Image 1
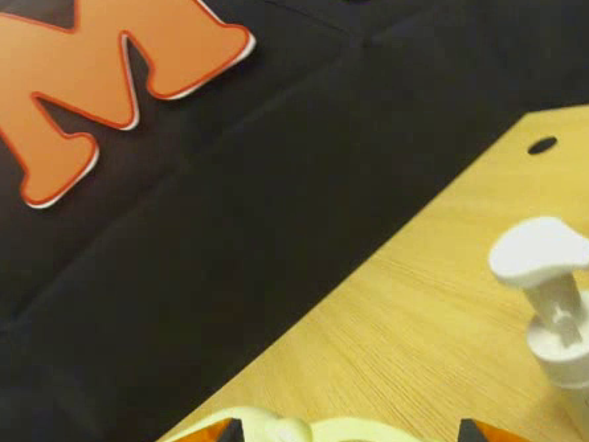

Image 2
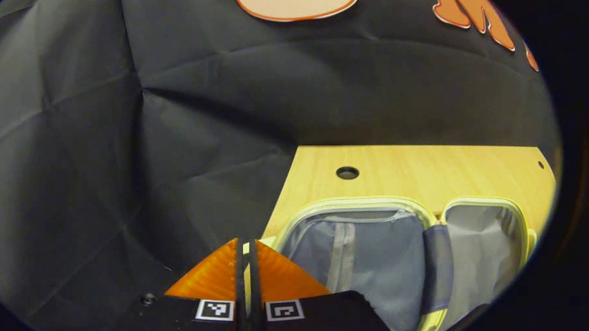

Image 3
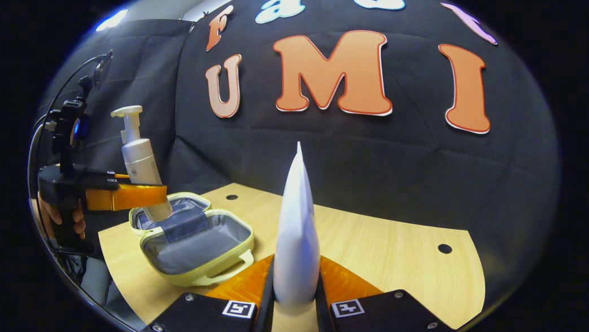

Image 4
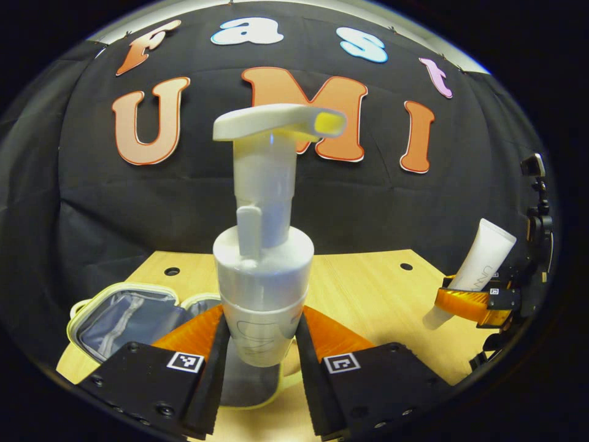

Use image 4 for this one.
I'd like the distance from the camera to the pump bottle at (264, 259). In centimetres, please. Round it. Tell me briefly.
I'd estimate 8 cm.

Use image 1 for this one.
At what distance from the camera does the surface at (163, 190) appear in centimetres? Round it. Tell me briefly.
57 cm, roughly.

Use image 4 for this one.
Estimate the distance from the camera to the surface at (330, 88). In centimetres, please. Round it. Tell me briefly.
It's about 47 cm away.

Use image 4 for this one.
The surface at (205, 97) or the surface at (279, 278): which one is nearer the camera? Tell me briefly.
That's the surface at (279, 278).

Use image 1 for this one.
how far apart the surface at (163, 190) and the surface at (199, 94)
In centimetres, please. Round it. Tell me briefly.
The distance is about 16 cm.

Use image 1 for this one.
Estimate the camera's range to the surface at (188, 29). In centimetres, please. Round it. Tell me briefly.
It's 53 cm away.

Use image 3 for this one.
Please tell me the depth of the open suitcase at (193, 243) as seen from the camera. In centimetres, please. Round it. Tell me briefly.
Roughly 40 cm.

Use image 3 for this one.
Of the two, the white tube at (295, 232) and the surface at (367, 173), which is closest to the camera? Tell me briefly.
The nearer one is the white tube at (295, 232).

